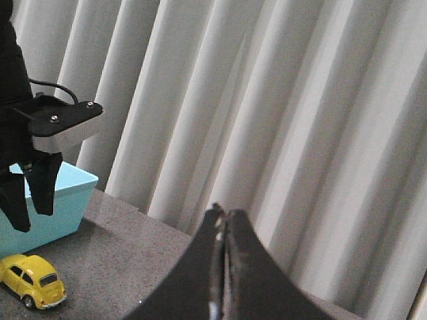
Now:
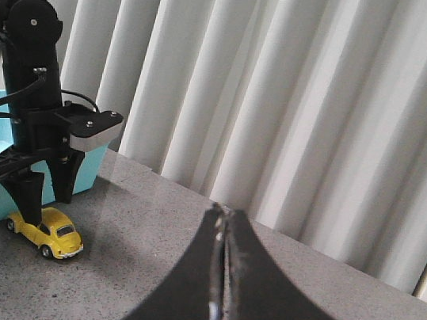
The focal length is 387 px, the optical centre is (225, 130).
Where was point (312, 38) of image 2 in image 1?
[294, 80]
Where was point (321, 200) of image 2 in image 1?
[307, 239]
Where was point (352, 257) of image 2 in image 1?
[340, 297]
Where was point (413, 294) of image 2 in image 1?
out of view
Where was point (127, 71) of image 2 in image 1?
[115, 111]
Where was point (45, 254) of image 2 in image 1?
[28, 305]
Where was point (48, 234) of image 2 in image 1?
[31, 283]
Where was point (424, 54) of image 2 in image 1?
[400, 97]
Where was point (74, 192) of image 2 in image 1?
[59, 235]
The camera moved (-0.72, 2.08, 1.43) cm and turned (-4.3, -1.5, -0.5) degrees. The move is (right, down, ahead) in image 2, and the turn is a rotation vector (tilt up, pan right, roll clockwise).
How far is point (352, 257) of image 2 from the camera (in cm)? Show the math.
Match in image 1: (340, 297)
Lens distortion: small
Without the rotation = (340, 297) rotated by (4.3, 1.5, 0.5) degrees = (346, 266)
Parallax in y = 266 - 257 = 9 px, too small to triangulate
Depth ≈ 73.7 cm
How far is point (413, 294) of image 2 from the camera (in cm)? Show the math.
Match in image 1: out of view, so can't triangulate
Depth ≈ 70.7 cm
